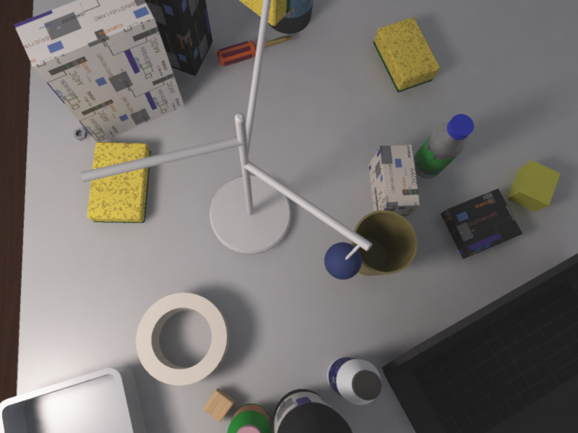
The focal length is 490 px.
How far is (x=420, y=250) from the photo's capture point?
2.327 ft

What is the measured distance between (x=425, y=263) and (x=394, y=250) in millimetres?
67

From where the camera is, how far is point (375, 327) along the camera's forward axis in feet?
2.226

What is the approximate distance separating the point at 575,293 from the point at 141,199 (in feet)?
2.060

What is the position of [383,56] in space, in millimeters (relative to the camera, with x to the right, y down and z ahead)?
(150, -254, 773)

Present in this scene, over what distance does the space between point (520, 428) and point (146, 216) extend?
587 mm

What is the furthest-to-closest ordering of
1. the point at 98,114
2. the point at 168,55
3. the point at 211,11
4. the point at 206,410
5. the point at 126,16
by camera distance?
the point at 211,11 → the point at 168,55 → the point at 98,114 → the point at 206,410 → the point at 126,16

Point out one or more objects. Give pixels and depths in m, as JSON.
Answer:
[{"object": "laptop", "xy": [499, 364], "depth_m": 0.661}, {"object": "cup", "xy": [386, 243], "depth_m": 0.691}, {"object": "box", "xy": [480, 223], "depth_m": 0.694}]

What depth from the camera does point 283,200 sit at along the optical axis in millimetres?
704

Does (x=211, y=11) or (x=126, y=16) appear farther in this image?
(x=211, y=11)

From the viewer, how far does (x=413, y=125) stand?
29.88 inches

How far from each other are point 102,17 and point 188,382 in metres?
0.439

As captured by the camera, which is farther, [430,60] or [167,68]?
[430,60]

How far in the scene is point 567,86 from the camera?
0.789 m

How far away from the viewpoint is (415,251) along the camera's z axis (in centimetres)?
60.3

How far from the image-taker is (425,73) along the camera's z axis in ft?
2.435

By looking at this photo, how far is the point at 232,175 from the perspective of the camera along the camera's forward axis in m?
0.724

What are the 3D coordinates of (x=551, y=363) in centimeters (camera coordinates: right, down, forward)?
(35.9, 20.1, 66.5)
